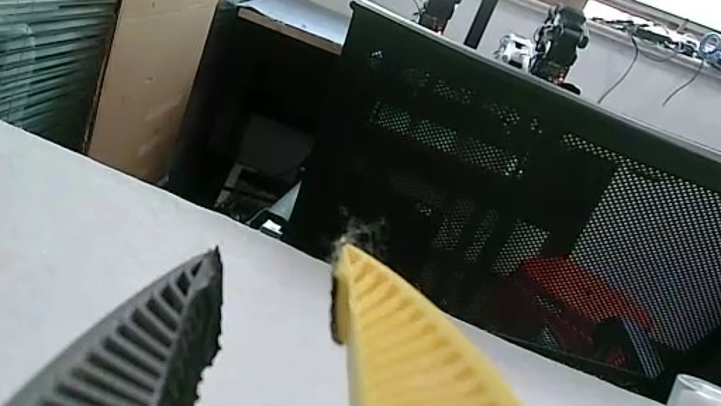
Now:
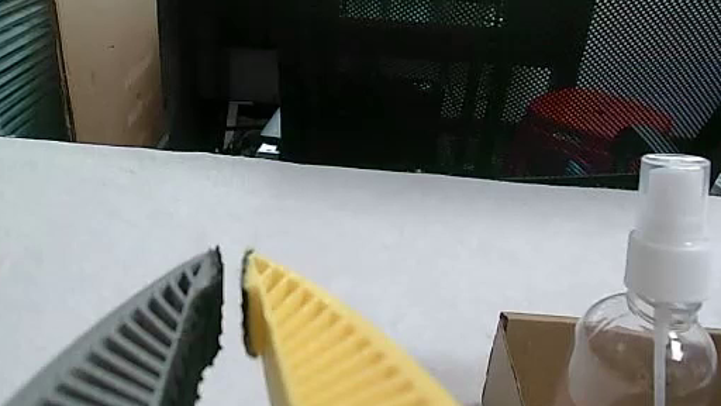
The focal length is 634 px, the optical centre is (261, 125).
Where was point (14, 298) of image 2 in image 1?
[17, 301]
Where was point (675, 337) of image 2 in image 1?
out of view
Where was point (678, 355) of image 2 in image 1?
out of view
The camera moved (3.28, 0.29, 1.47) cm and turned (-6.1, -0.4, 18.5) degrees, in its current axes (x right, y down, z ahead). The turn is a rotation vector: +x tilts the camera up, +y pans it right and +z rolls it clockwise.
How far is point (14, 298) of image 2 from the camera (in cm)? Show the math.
Same point in image 1: (17, 301)
Lens distortion: small
With the camera's turn undone = (17, 301) rotated by (6.1, 0.4, -18.5) degrees = (85, 296)
Shift in x = 85 - 14 = 71 px
Pixels from centre = 85 - 261 = -176 px
Depth = (focal length * move right - pixels from centre * move ahead) / shift = (634 * 3.28 - (-176) * 1.47) / 71 = (2079.52 - (-258.72)) / 71 = 2338.24 / 71 = 32.9 cm
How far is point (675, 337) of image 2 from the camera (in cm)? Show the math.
Same point in image 1: out of view, so can't triangulate
Estimated depth ~ 17.5 cm
